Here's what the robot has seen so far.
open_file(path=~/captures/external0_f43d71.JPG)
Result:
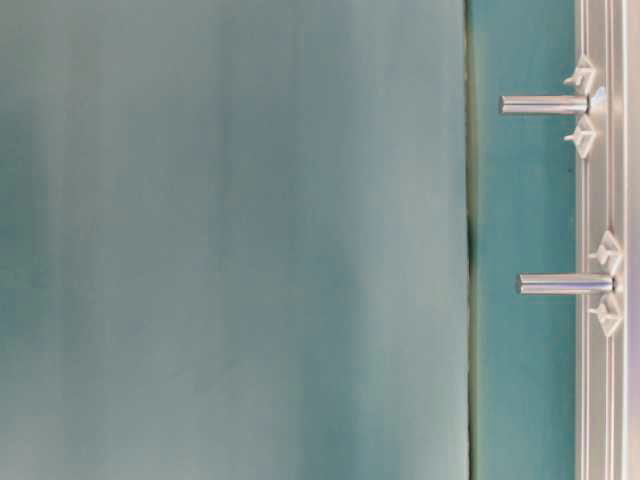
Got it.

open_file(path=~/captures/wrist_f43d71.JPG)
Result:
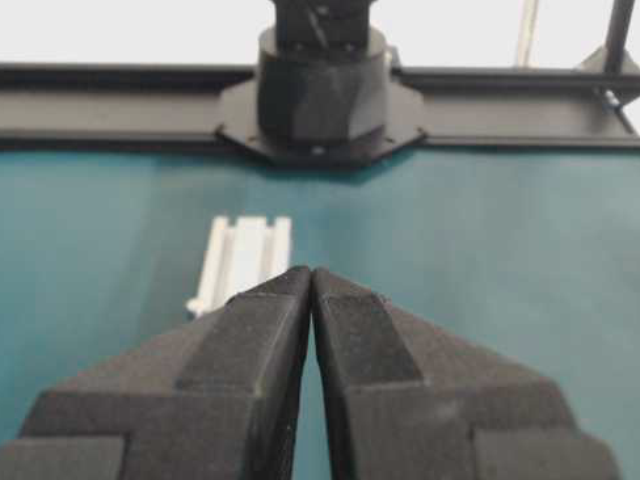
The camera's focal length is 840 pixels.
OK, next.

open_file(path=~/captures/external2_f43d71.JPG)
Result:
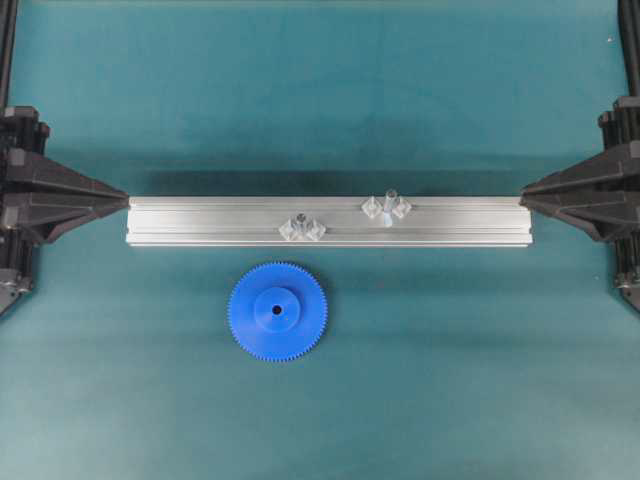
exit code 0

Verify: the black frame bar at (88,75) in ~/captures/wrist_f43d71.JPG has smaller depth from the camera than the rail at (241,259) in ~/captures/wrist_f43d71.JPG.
nope
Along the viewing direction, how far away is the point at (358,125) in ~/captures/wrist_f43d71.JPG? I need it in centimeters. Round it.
81 centimeters
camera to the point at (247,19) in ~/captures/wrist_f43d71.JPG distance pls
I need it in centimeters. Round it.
148 centimeters
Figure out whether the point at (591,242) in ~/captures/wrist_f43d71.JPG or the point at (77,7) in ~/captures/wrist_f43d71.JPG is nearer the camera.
the point at (591,242) in ~/captures/wrist_f43d71.JPG
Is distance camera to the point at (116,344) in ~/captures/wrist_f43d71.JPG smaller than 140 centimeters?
yep
